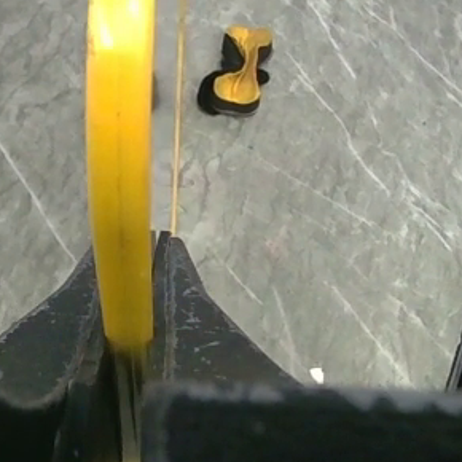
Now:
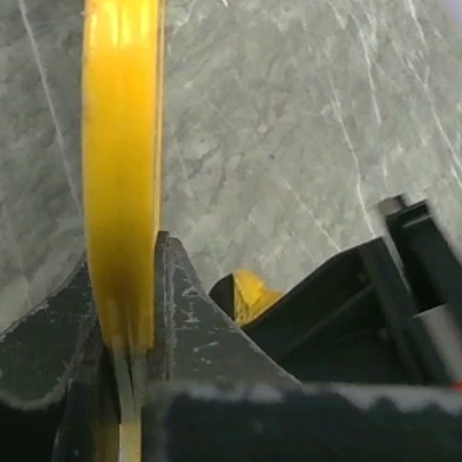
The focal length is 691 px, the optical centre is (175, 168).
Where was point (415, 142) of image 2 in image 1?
[398, 82]
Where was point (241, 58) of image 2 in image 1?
[193, 69]
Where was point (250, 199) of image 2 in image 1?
[241, 194]
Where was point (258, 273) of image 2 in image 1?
[269, 258]
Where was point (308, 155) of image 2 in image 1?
[288, 133]
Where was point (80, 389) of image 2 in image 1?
on the gripper
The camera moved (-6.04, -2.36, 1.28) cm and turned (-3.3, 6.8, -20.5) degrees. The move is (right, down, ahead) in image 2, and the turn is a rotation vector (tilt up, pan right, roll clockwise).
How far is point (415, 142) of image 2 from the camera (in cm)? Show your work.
Same point in image 1: (398, 82)
Lens distortion: small
Corrected for the turn = (398, 82) rotated by (3.3, -6.8, 20.5) degrees = (335, 113)
Parallax in x = 335 - 415 = -80 px
Pixels from centre = 335 - 175 = 160 px
Depth = (focal length * move right - pixels from centre * move ahead) / parallax = (691 * (-6.04) - 160 * 1.28) / (-80) = (-4173.64 - 204.8) / (-80) = -4378.44 / (-80) = 54.7 cm
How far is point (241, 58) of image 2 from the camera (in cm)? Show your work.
Same point in image 1: (193, 69)
Lens distortion: small
Corrected for the turn = (193, 69) rotated by (3.3, -6.8, 20.5) degrees = (153, 27)
Parallax in x = 153 - 241 = -88 px
Pixels from centre = 153 - 175 = -22 px
Depth = (focal length * move right - pixels from centre * move ahead) / parallax = (691 * (-6.04) - (-22) * 1.28) / (-88) = (-4173.64 - (-28.16)) / (-88) = -4145.48 / (-88) = 47.1 cm
